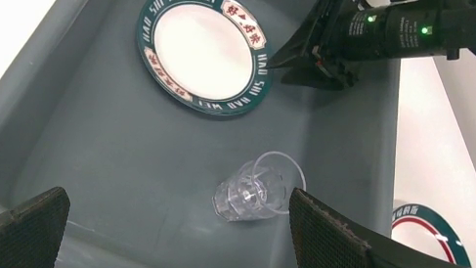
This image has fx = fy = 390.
Comparing the plate at pixel (203,49) and the cup at pixel (258,188), the smaller distance from the camera belongs to the cup.
Width-wise, the cup at pixel (258,188) comes in at 62 mm.
The real-world distance between the cup at pixel (258,188) and the plate at pixel (203,49) is approximately 221 mm.
